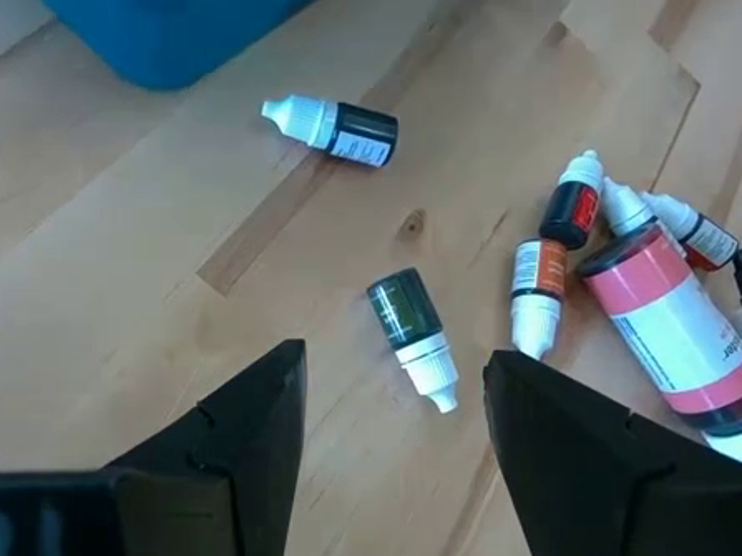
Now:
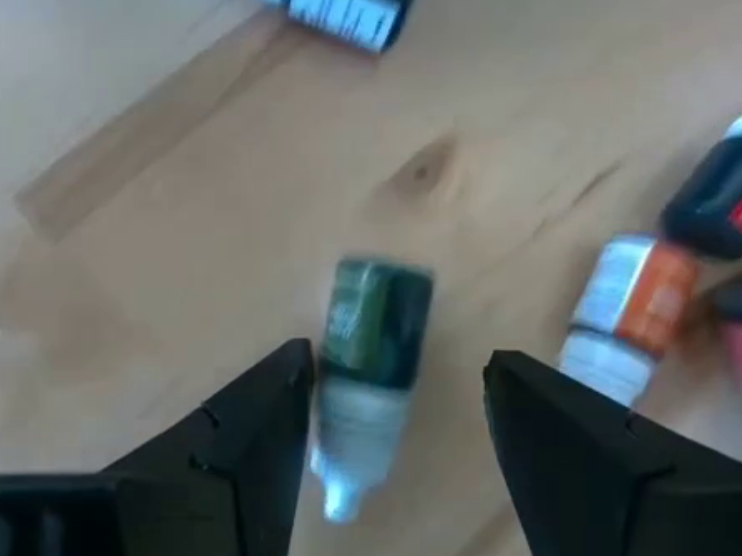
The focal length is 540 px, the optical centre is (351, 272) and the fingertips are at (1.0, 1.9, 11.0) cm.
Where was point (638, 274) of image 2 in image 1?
[538, 258]
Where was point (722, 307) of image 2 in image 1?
[583, 272]
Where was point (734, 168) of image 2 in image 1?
[567, 197]
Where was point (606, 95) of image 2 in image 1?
[494, 174]
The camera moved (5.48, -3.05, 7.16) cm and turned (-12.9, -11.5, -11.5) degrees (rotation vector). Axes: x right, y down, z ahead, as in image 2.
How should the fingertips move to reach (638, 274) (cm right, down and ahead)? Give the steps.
In image 1: (538, 258)
Lens distortion: small
With the camera's turn undone = (538, 258) rotated by (12.9, 11.5, 11.5) degrees = (689, 181)
Shift in y = 181 - 274 = -93 px
Pixels from centre = 181 - 272 = -91 px
Depth = (focal length * move down - pixels from centre * move ahead) / shift = (540 * (-3.05) - (-91) * 7.16) / (-93) = (-1647 - (-651.56)) / (-93) = -995.44 / (-93) = 10.7 cm
Right of the camera = (x - centre x) * depth / focal length = (638 - 351) * 10.7 / 540 = 5.7 cm
Down from the camera = (y - centre y) * depth / focal length = (274 - 272) * 10.7 / 540 = 0.0 cm
From the fingertips = (right, down, depth) - fingertips = (5.7, 0.0, 10.7) - (1.0, 1.9, 11.0) = (4.7, -1.9, -0.3) cm
Is that point where the fingertips would close? no
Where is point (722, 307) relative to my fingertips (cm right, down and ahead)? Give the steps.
In image 1: (583, 272)
Lens distortion: small
With the camera's turn undone = (583, 272) rotated by (12.9, 11.5, 11.5) degrees = (738, 207)
Shift in y = 207 - 307 = -100 px
Pixels from centre = 207 - 272 = -65 px
Depth = (focal length * move down - pixels from centre * move ahead) / shift = (540 * (-3.05) - (-65) * 7.16) / (-100) = (-1647 - (-465.4)) / (-100) = -1181.6 / (-100) = 11.8 cm
Right of the camera = (x - centre x) * depth / focal length = (722 - 351) * 11.8 / 540 = 8.1 cm
Down from the camera = (y - centre y) * depth / focal length = (307 - 272) * 11.8 / 540 = 0.8 cm
From the fingertips = (right, down, depth) - fingertips = (8.1, 0.8, 11.8) - (1.0, 1.9, 11.0) = (7.1, -1.1, 0.8) cm
Is that point where the fingertips would close? no
